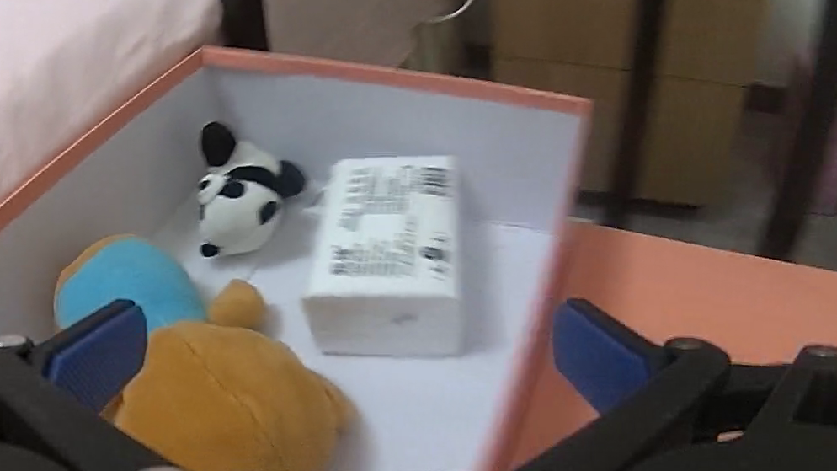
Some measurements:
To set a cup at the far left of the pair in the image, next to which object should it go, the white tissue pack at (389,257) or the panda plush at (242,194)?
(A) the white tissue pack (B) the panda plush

B

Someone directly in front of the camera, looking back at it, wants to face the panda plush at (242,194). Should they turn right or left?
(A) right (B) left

A

